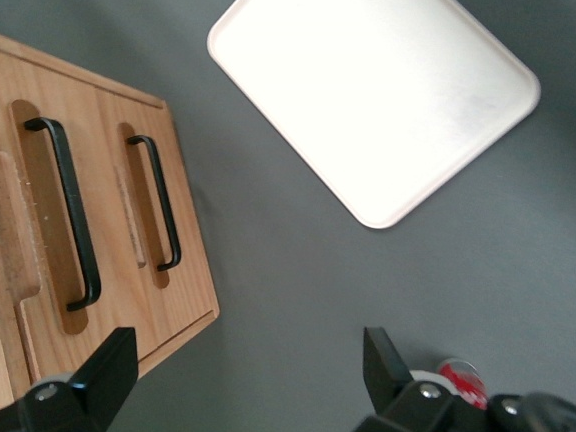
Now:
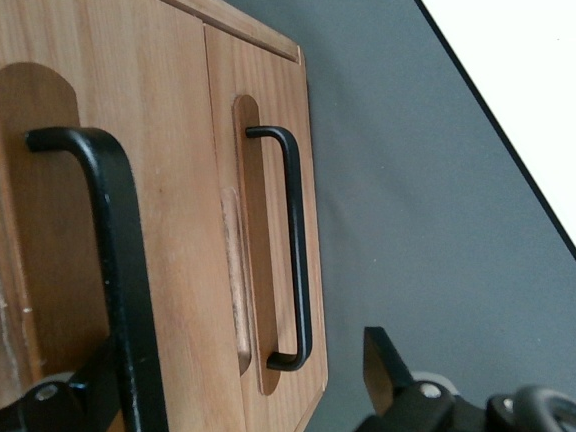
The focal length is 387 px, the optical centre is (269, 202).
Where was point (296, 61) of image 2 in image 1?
[161, 108]
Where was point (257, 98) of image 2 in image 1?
[133, 125]
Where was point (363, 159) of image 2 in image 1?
[212, 159]
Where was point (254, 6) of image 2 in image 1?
[135, 82]
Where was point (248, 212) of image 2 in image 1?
[133, 181]
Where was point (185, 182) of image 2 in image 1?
[92, 157]
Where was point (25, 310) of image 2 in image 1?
[27, 183]
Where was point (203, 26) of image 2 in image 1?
[95, 89]
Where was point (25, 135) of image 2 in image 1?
[23, 123]
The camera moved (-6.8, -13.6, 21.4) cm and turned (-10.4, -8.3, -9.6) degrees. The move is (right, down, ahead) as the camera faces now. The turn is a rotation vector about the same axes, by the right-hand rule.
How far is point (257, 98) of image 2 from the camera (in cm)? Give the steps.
In image 1: (133, 125)
Lens distortion: small
Corrected for the turn = (133, 125) rotated by (10.4, 8.3, 9.6) degrees = (208, 35)
Disparity in y = 35 - 98 = -63 px
Pixels from centre = 35 - 202 = -167 px
Depth = (focal length * move down - pixels from centre * move ahead) / disparity = (387 * (-13.6) - (-167) * 21.4) / (-63) = (-5263.2 - (-3573.8)) / (-63) = -1689.4 / (-63) = 26.8 cm
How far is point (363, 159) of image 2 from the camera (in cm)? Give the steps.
In image 1: (212, 159)
Lens distortion: small
Corrected for the turn = (212, 159) rotated by (10.4, 8.3, 9.6) degrees = (281, 82)
Disparity in x = 281 - 363 = -82 px
Pixels from centre = 281 - 269 = 12 px
Depth = (focal length * move right - pixels from centre * move ahead) / disparity = (387 * (-6.8) - 12 * 21.4) / (-82) = (-2631.6 - 256.8) / (-82) = -2888.4 / (-82) = 35.2 cm
